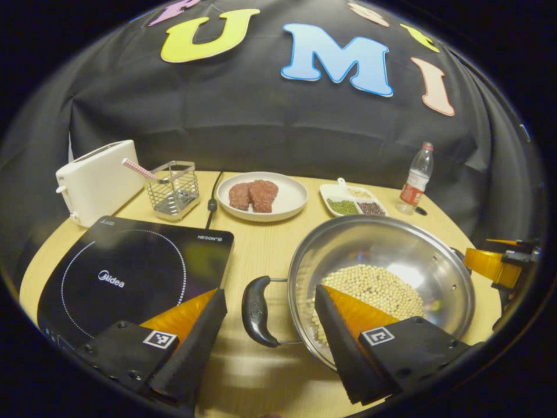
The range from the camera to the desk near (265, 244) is 0.33 metres.
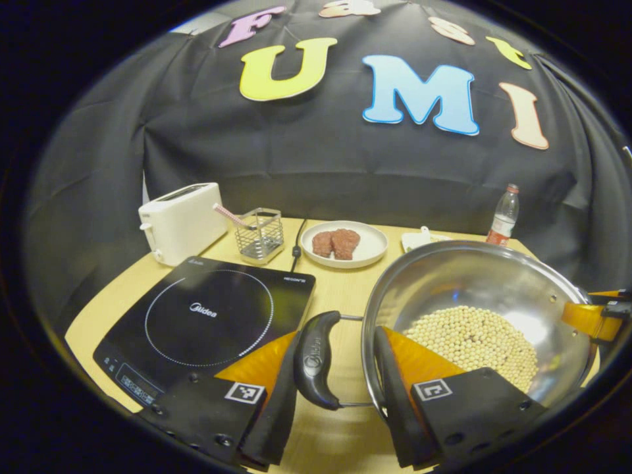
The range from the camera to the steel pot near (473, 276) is 0.21 metres.
